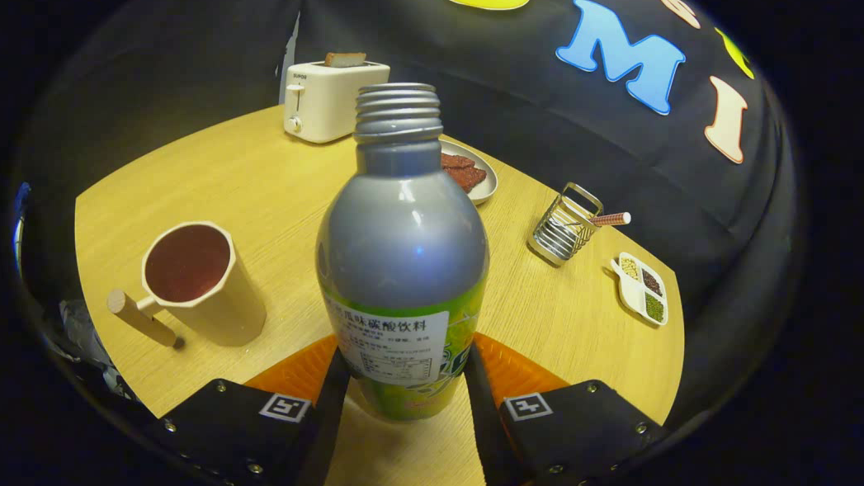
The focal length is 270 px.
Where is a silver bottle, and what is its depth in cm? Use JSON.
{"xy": [402, 241], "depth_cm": 7.6}
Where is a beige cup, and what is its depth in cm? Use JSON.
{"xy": [193, 274], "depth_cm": 18.8}
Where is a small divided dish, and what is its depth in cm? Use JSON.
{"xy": [640, 284], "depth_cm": 33.7}
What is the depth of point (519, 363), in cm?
10.5
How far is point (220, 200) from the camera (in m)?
0.34
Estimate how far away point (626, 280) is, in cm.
34.1
